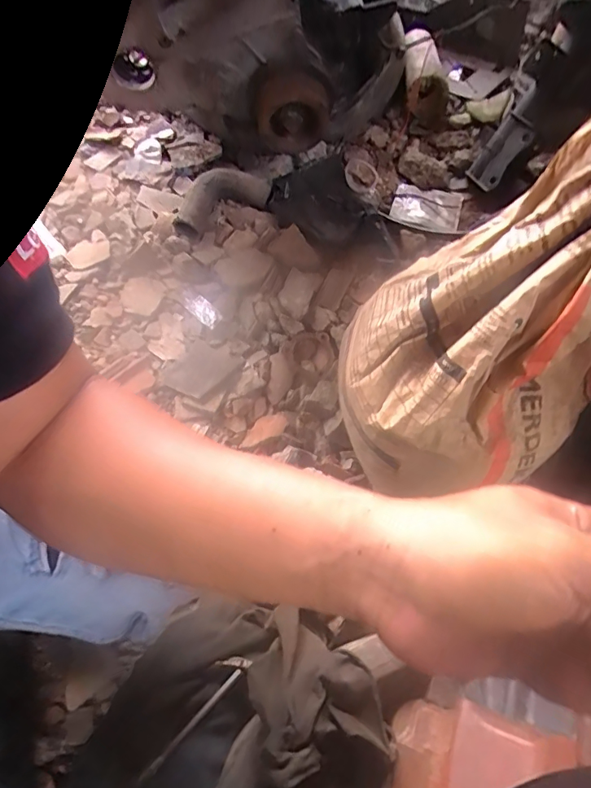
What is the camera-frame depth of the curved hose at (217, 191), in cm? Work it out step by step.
Edge pixels: (173, 225), (271, 183)
Real size across the view ≈ 21.3 cm
Size in pixels = √((271 − 173)² + (225 − 183)²) = 107 px
Focal length ≈ 460 px
Depth = focal length × real size / size in pixels = 460 × 21.3 / 107 = 91.6 cm
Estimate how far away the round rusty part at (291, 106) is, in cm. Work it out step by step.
Edge pixels: (293, 70), (293, 155)
Real size across the view ≈ 14.6 cm
Size in pixels = 155 − 70 = 85 px
Depth = focal length × real size / size in pixels = 460 × 14.6 / 85 = 79.0 cm
